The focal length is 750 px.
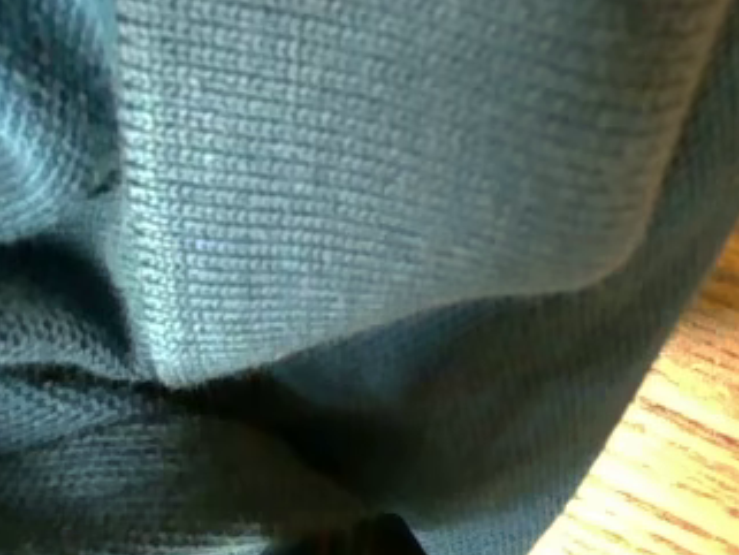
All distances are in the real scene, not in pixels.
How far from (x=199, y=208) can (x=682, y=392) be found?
0.07m

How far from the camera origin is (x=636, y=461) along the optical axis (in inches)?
4.28

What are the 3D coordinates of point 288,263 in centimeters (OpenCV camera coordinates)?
(-0.7, -0.1, 6.5)

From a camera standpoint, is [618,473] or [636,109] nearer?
[636,109]

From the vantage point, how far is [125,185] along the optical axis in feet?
0.21

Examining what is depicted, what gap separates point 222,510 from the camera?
8.0 cm

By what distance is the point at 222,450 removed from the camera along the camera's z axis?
0.271ft

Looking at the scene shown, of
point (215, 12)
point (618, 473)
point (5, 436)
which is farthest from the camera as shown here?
point (618, 473)

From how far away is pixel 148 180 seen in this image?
2.44 inches

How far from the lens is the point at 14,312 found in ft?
0.23

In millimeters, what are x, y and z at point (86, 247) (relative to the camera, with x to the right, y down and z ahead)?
(-27, -3, 71)

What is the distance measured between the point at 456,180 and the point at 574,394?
0.04m

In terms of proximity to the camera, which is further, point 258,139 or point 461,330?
point 461,330

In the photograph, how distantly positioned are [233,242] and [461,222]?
0.02 meters

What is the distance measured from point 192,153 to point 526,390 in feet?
0.16

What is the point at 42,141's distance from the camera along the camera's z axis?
64 mm

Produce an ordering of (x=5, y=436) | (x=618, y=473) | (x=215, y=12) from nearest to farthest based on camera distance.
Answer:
(x=215, y=12)
(x=5, y=436)
(x=618, y=473)

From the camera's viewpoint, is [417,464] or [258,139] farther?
[417,464]

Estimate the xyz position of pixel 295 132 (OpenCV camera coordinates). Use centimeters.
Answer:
(-0.6, -1.2, 5.9)

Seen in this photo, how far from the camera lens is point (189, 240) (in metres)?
0.07

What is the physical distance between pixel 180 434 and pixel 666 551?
0.253 ft

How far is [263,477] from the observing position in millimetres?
84

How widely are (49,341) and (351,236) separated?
0.103 ft
